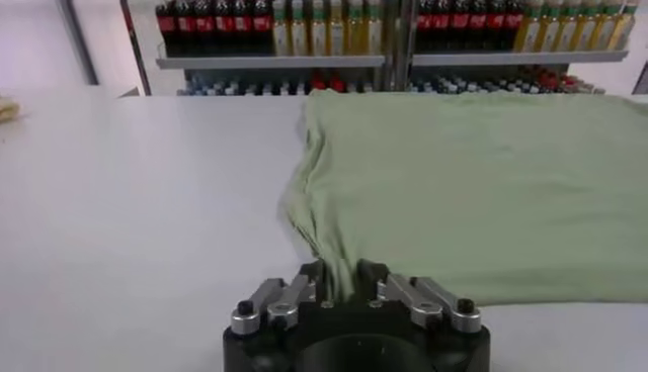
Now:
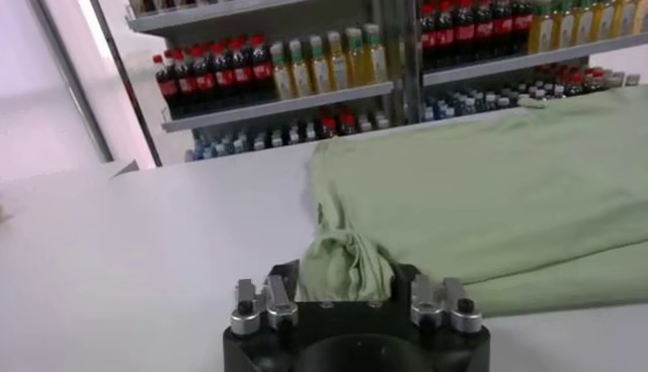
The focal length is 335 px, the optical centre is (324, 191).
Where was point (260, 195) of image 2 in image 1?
[249, 130]
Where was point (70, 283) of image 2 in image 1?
[93, 170]
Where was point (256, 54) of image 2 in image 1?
[258, 5]
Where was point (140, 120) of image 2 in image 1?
[135, 51]
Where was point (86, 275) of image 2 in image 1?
[106, 166]
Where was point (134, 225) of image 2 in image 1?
[142, 138]
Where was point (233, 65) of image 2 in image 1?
[234, 12]
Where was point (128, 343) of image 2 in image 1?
[145, 208]
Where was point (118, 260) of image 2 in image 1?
[132, 159]
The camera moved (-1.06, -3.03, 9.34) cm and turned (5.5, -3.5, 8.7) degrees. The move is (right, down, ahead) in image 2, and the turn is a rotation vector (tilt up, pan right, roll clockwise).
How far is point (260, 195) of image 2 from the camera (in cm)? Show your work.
Match in image 1: (249, 130)
Lens distortion: small
With the camera's turn undone = (249, 130) rotated by (-5.5, 3.5, -8.7) degrees = (265, 173)
Parallax in y = 173 - 195 = -22 px
Pixels from centre = 173 - 191 = -18 px
Depth = (focal length · move down - pixels from centre · move ahead) / parallax = (335 · (-3.03) - (-18) · 9.34) / (-22) = (-1015.05 - (-168.12)) / (-22) = -846.93 / (-22) = 38.5 cm
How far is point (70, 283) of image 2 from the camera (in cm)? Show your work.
Match in image 1: (93, 170)
Lens distortion: small
With the camera's turn undone = (93, 170) rotated by (-5.5, 3.5, -8.7) degrees = (123, 235)
Parallax in x = 123 - 70 = 53 px
Pixels from centre = 123 - 324 = -201 px
Depth = (focal length · move right - pixels from centre · move ahead) / parallax = (335 · (-1.06) - (-201) · 9.34) / 53 = (-355.1 - (-1877.34)) / 53 = 1522.24 / 53 = 28.7 cm
